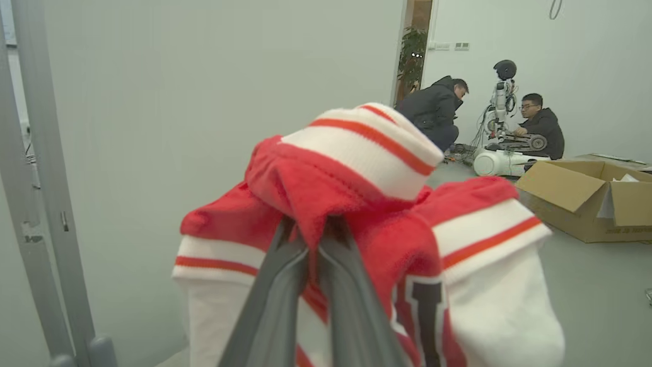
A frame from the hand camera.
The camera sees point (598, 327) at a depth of 55.2 cm.
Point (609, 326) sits 55.8 cm from the camera.
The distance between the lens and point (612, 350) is 50.6 cm.
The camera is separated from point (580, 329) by 54.9 cm.
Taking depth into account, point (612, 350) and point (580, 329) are 5.1 cm apart.
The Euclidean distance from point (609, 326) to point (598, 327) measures 2.6 cm.
